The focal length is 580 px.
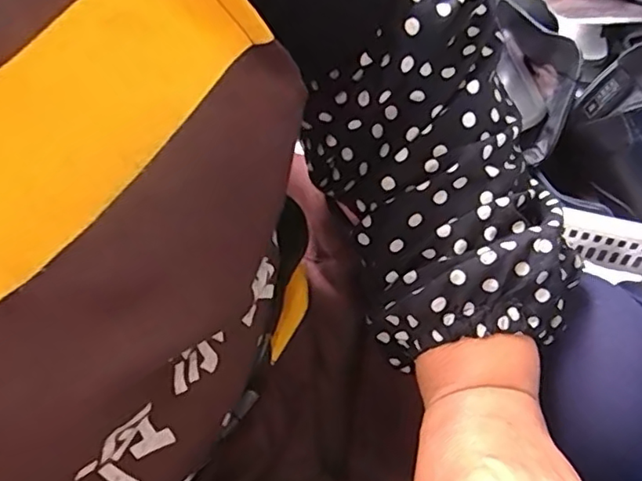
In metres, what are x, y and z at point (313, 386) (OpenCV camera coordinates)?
(-0.002, 0.088, 0.352)

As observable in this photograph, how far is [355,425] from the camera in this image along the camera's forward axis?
1.203 feet

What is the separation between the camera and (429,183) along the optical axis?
0.287 meters

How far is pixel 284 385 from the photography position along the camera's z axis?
0.344m

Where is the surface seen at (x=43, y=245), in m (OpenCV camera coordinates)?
(-0.070, 0.002, 0.169)

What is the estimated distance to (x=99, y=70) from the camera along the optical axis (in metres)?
0.176

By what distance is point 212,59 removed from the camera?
20.4 centimetres

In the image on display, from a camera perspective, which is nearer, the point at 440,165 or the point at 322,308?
the point at 440,165

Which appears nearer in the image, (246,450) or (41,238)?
(41,238)

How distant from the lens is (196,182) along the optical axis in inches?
7.95

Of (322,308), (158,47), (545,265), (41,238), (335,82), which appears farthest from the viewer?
(322,308)

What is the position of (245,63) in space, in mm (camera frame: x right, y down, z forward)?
(-24, -61, 215)

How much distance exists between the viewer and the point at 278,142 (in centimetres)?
23.6

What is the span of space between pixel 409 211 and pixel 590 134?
36.9 cm

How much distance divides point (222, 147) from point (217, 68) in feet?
0.083

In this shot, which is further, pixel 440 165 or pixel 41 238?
pixel 440 165

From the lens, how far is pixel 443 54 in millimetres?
295

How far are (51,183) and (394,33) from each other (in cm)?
17.2

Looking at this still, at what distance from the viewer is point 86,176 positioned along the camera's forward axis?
17.4 cm

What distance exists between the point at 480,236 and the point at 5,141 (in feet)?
0.669

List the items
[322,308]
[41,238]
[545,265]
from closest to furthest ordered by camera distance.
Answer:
[41,238] → [545,265] → [322,308]

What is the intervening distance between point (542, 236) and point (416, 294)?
71 millimetres

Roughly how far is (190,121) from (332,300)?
19.1 cm
